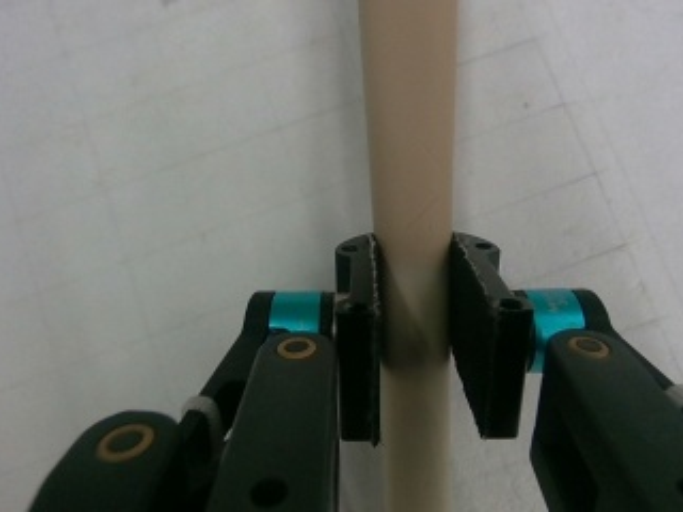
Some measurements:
point (x=376, y=186) camera distance - 3.6 inches.
nearer item, point (x=404, y=54) vs point (x=22, y=483) - Point (x=404, y=54).
point (x=16, y=203) to point (x=404, y=54) straight line - 4.2 inches.
lens-to-point (x=16, y=203) distance - 4.8 inches.
straight-line distance point (x=205, y=173) to point (x=22, y=483) - 3.4 inches.
point-to-point distance point (x=82, y=105)–point (x=291, y=129) - 2.2 inches.
